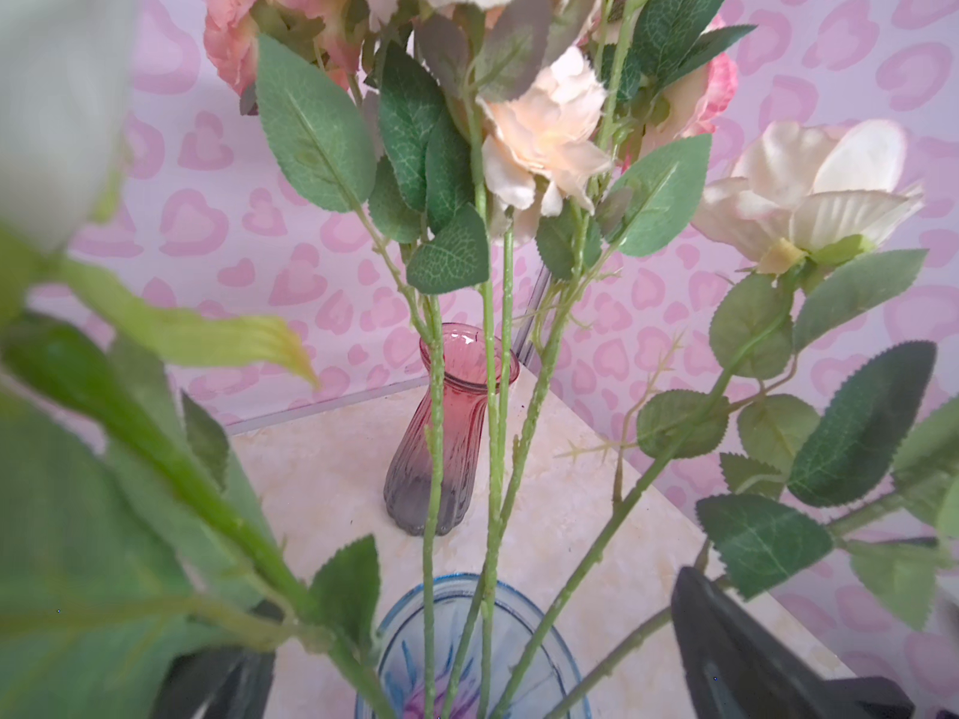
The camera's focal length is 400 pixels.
Which way would a fan aimed from the green stem near (435,333) at the pink bloom near (231,28) push the air, left or right as seen by the camera?
Left
In the camera's view, which way would the pink bloom near (231,28) need to slide to line up with the green stem near (435,333): right or left?
Right
If a horizontal line sweeps up the photo from its bottom edge, which would it touch first, the vase near (551,677) or the pink bloom near (231,28)?
The vase
Scrolling through this picture from its upper end, which of the green stem near (435,333) or the pink bloom near (231,28) do you come across first?
The pink bloom
